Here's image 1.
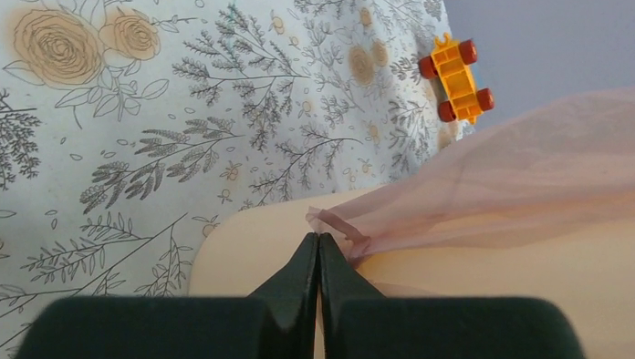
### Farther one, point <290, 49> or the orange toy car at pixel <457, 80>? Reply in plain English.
Comparing the orange toy car at pixel <457, 80> and point <290, 49>, the more distant object is the orange toy car at pixel <457, 80>.

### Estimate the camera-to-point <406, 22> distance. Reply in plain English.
Looking through the camera, point <406, 22> is about 18.3 inches away.

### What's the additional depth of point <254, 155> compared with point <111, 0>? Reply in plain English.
The distance from the camera to point <254, 155> exceeds that to point <111, 0> by 2.4 inches.

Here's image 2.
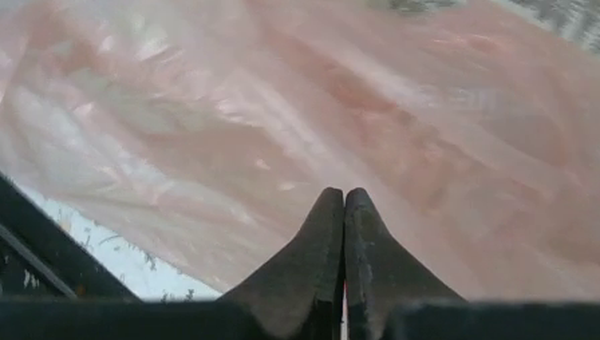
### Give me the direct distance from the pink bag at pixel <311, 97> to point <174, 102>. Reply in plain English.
The distance separating the pink bag at pixel <311, 97> and point <174, 102> is roughly 2.0 inches.

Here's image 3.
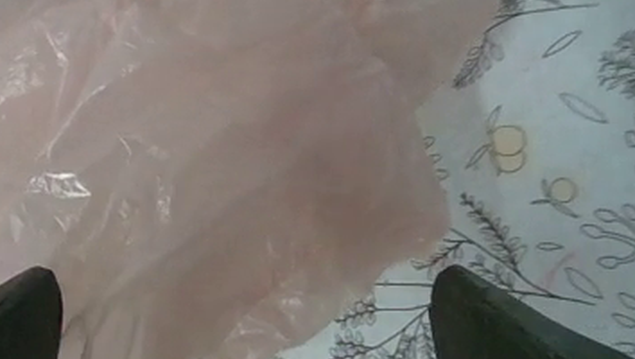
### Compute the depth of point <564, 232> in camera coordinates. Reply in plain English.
The depth of point <564, 232> is 8.7 inches.

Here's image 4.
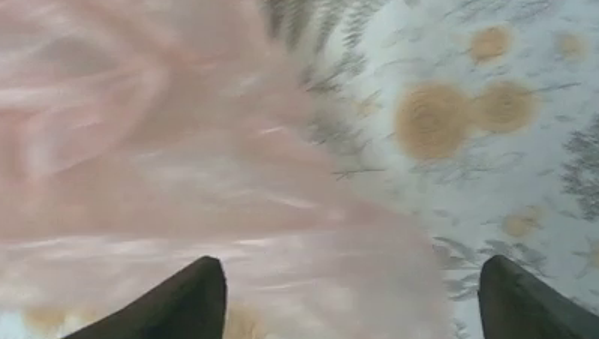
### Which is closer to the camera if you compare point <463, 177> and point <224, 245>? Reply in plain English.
Between point <463, 177> and point <224, 245>, the one more in the foreground is point <224, 245>.

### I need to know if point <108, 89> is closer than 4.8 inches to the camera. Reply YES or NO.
NO.

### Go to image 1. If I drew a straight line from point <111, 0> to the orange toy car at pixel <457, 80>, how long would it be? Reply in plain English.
In the real scene, point <111, 0> and the orange toy car at pixel <457, 80> are separated by 15.1 inches, point to point.

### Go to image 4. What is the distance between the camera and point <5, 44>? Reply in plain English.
The distance between the lens and point <5, 44> is 11.9 inches.

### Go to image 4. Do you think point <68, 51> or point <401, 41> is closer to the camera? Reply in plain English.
Comparing point <68, 51> with point <401, 41>, the nearer to the camera is point <68, 51>.

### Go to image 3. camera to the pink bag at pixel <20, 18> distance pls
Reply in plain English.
The estimated depth of the pink bag at pixel <20, 18> from the camera is 9.8 inches.

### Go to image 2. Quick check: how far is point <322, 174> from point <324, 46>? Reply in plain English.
A string stretched from point <322, 174> to point <324, 46> would measure 1.9 inches.

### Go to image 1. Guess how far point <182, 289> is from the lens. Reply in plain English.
The depth of point <182, 289> is 9.2 inches.

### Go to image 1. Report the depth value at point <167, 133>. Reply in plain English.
Looking through the camera, point <167, 133> is about 9.4 inches away.

